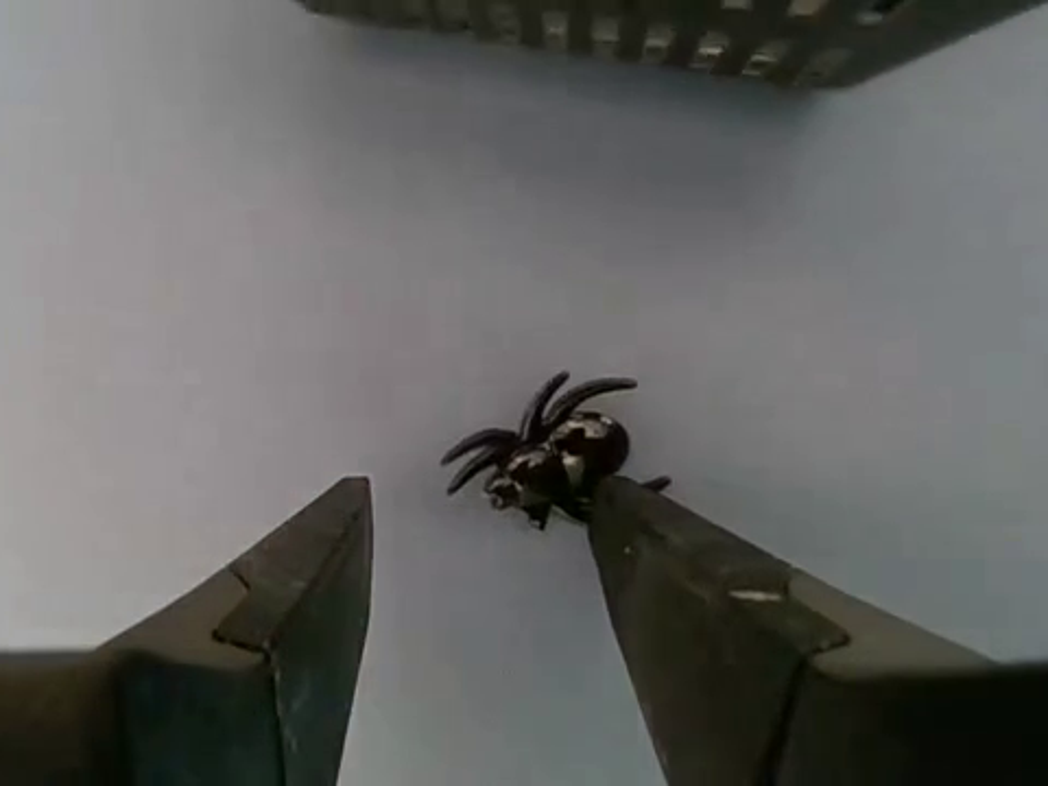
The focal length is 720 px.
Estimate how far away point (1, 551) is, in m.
0.137
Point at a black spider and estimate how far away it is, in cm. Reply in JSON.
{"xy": [549, 463], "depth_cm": 10.9}
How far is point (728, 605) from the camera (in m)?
0.070
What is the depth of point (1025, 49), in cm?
10.1
